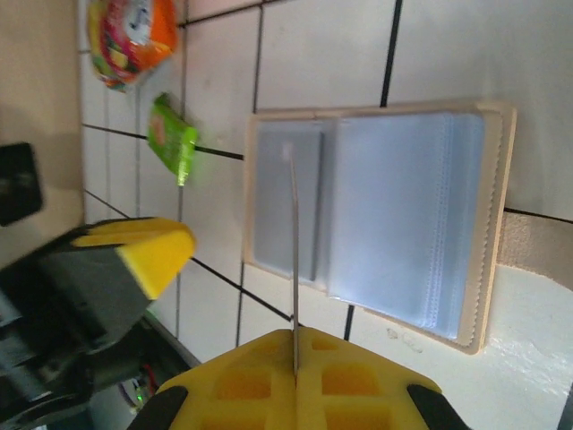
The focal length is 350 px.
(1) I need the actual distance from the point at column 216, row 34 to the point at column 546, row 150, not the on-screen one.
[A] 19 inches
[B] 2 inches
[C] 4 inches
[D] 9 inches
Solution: [D] 9 inches
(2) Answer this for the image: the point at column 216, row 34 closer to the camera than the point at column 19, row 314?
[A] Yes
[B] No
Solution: [B] No
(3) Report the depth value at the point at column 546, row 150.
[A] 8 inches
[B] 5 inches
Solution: [B] 5 inches
